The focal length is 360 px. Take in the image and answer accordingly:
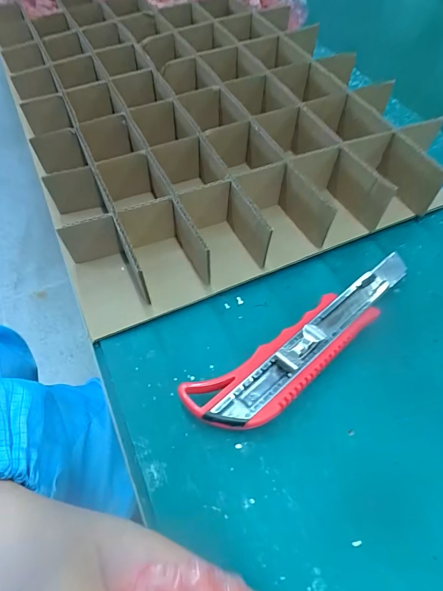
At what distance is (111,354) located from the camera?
0.778 ft

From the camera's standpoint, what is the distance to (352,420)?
0.216 meters

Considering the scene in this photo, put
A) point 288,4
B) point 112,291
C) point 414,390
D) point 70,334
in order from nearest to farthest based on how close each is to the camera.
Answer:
point 414,390, point 112,291, point 288,4, point 70,334

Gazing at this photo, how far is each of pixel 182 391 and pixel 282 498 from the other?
0.266 ft

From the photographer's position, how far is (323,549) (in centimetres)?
17.7

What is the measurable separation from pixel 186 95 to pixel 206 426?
293 mm

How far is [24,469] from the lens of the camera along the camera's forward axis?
0.145 m

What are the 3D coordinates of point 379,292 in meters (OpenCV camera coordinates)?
(0.106, 0.000, 0.258)

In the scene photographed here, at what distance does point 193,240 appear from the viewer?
25.2 centimetres

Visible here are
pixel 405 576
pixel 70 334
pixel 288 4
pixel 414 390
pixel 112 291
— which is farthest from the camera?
pixel 70 334

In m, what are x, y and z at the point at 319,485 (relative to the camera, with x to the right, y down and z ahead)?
(0.054, 0.107, 0.195)

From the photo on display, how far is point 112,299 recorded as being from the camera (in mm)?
257

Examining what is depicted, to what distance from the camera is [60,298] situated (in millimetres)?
1156

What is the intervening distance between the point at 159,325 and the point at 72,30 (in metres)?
0.359

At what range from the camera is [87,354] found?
3.461 ft

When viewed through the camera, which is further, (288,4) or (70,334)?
(70,334)

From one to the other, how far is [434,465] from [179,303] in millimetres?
183

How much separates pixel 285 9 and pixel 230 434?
471mm

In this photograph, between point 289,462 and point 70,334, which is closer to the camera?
point 289,462

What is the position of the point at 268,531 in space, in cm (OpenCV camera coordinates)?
(2.5, 12.7, 18.0)

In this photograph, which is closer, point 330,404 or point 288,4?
point 330,404

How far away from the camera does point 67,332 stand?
3.593 feet

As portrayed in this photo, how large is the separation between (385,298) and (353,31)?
0.966 metres
